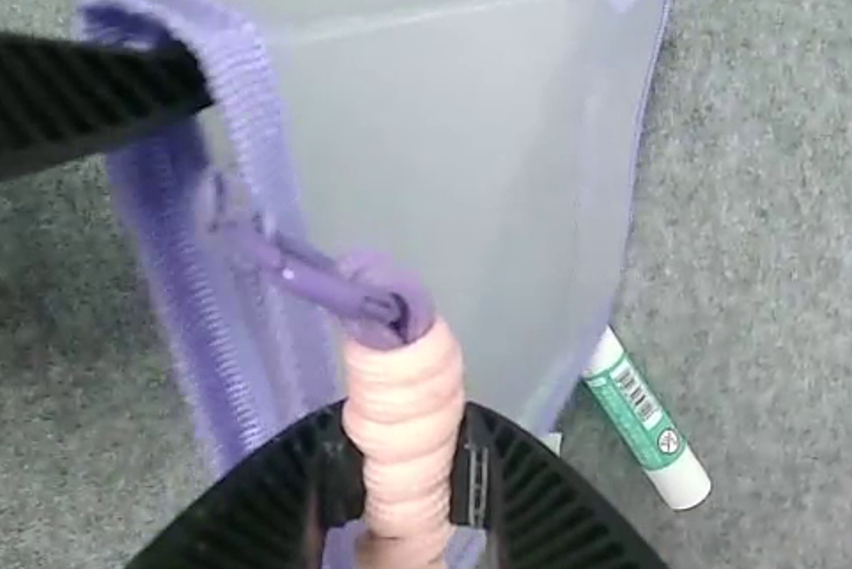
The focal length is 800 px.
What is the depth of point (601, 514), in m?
0.10
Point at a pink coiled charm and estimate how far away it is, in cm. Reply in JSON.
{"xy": [401, 385], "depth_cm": 11.7}
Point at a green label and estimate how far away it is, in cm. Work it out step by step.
Location: (645, 422)
Edges: (607, 369), (669, 462)
Apparent size = sqrt((669 - 607)^2 + (462 - 369)^2) = 112 px
True size ≈ 4.6 cm
Distance = focal length * true size / apparent size = 800 * 4.6 / 112 = 32.9 cm
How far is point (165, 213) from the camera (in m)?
0.14
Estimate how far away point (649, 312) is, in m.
0.34
